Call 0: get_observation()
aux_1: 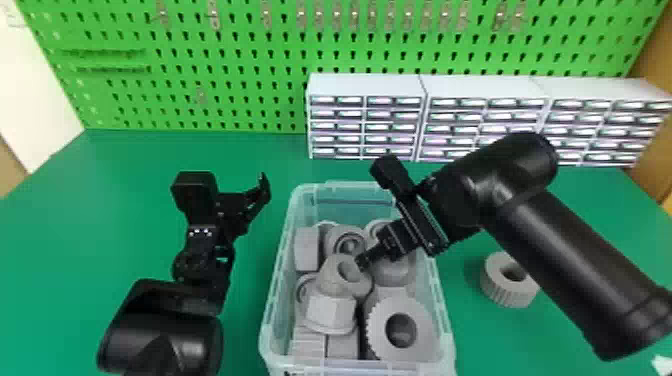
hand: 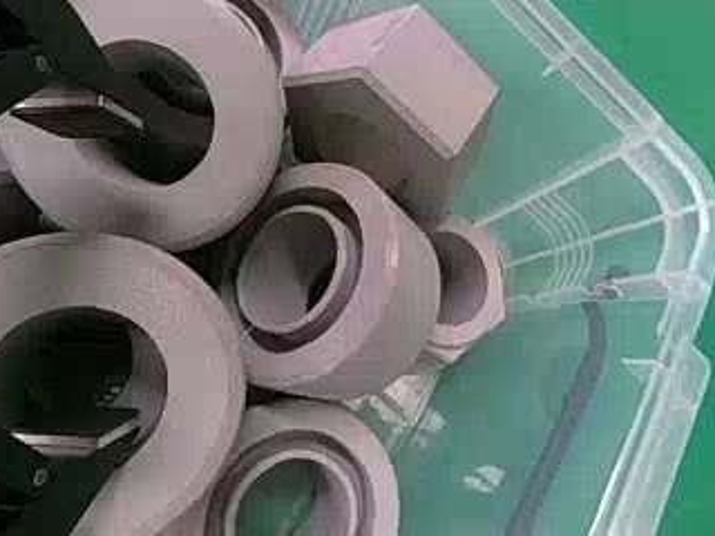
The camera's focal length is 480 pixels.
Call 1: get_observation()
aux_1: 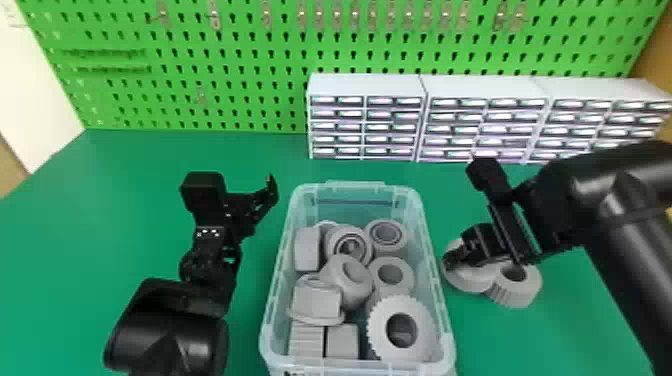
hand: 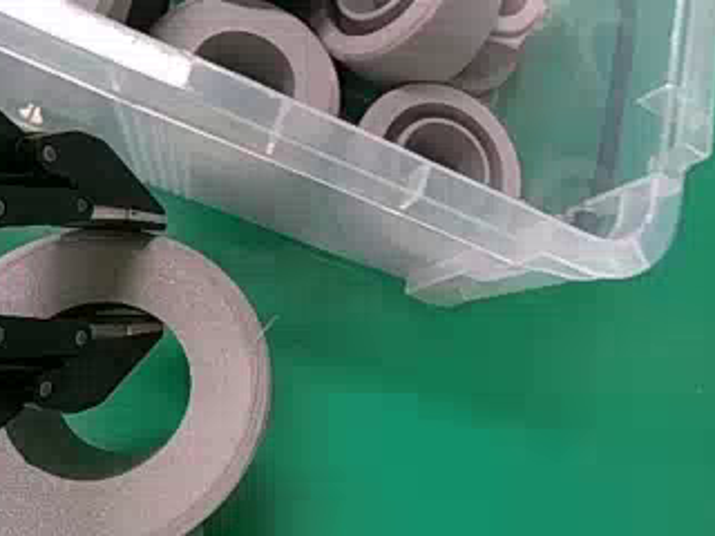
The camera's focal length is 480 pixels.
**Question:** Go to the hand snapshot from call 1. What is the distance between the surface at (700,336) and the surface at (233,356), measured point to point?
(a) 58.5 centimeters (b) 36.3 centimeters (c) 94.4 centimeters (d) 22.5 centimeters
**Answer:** (b)

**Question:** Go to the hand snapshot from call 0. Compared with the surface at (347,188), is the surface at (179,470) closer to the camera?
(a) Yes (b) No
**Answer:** (a)

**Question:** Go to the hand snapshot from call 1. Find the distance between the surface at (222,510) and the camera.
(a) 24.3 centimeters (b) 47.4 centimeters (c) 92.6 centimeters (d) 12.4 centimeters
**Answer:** (a)

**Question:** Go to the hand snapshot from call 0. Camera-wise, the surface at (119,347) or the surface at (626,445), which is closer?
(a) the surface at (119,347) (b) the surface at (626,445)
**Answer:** (b)

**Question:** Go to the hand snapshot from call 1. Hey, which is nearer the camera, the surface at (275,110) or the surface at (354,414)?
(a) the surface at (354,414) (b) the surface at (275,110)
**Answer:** (b)

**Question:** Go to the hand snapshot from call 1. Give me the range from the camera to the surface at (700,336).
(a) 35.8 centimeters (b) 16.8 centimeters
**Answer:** (a)

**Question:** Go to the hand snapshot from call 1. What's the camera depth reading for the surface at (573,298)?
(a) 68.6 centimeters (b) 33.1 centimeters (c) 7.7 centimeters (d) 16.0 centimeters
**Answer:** (b)

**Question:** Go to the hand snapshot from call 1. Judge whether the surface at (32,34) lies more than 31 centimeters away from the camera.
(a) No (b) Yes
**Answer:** (a)

